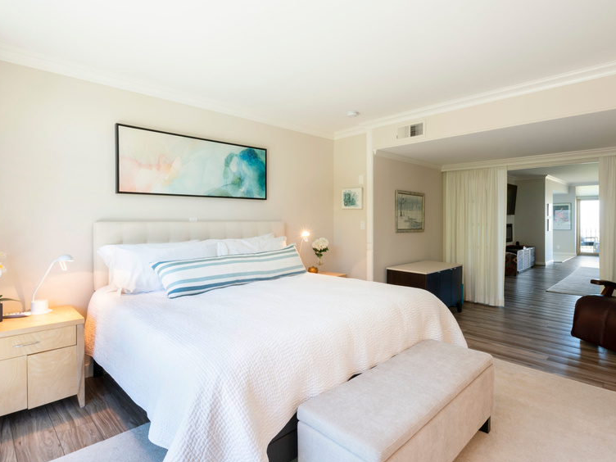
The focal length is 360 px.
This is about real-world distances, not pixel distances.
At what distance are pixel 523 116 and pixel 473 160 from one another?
6.51 feet

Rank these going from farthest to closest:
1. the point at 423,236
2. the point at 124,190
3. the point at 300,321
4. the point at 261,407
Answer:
the point at 423,236, the point at 124,190, the point at 300,321, the point at 261,407

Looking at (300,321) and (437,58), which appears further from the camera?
(437,58)

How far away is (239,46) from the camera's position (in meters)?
2.53

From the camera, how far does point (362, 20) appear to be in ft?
7.12

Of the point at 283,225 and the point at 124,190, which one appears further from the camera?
the point at 283,225

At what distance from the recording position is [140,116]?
3.27 metres

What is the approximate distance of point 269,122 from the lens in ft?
13.9

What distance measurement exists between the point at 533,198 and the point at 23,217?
404 inches

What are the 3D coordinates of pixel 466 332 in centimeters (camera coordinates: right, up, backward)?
(185, -118, -410)

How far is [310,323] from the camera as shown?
2.01 metres

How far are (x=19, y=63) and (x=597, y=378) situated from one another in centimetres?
513

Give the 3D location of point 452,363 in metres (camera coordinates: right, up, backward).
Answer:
(0.84, -0.77, -2.05)

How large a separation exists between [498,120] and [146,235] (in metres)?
3.44

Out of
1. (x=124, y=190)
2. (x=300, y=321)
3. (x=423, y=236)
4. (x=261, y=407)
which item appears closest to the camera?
(x=261, y=407)

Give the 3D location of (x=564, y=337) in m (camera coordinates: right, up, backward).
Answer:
(2.85, -1.18, -3.86)

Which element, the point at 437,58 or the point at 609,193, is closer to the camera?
the point at 437,58

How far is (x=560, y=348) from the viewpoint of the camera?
3531mm

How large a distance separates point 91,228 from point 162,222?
565 mm

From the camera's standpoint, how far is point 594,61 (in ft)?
8.61

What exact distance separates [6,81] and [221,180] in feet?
5.90

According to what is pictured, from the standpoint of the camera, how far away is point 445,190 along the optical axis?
19.3ft

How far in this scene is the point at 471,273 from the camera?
5524 mm
